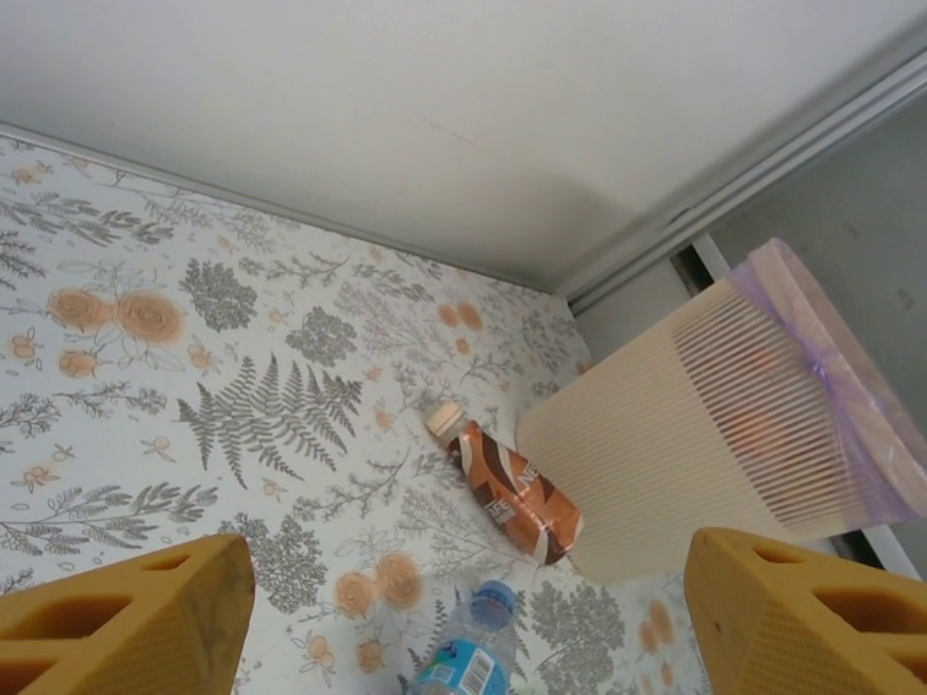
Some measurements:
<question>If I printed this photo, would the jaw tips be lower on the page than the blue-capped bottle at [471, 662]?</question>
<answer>no</answer>
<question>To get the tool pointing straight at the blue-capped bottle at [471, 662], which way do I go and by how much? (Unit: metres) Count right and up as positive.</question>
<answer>[0.005, -0.240]</answer>
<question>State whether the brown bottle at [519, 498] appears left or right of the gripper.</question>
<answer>right</answer>
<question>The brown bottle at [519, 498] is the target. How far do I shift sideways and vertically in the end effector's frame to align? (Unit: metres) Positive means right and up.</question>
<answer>[0.047, -0.250]</answer>
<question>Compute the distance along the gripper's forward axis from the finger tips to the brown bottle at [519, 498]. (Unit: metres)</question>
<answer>0.311</answer>
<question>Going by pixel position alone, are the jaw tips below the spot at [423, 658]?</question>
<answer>no</answer>
